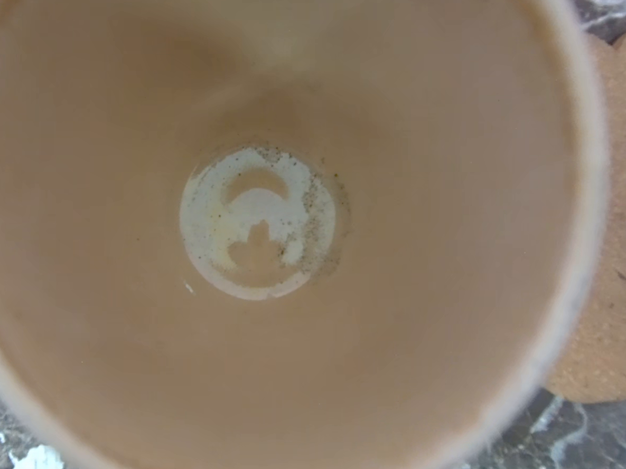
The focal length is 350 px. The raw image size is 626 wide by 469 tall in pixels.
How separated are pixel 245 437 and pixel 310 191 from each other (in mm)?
85

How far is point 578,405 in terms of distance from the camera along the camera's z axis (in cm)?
14.9

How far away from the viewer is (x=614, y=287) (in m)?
0.144

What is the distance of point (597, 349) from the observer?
0.143 m

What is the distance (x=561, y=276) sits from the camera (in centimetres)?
4.7

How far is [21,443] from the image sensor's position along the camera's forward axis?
0.416 ft

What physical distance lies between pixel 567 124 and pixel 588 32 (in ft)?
0.440

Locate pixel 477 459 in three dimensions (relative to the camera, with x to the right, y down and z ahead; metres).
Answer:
(0.058, 0.078, 0.145)

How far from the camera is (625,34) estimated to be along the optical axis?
147 millimetres

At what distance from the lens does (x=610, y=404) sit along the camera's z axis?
0.150 metres

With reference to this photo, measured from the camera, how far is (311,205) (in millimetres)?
126

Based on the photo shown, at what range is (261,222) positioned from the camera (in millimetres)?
124

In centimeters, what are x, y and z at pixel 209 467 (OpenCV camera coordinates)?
(-1.4, 2.8, 4.4)

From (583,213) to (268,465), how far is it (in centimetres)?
4.8

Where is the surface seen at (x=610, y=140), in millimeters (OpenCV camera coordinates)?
(99, -30, 144)
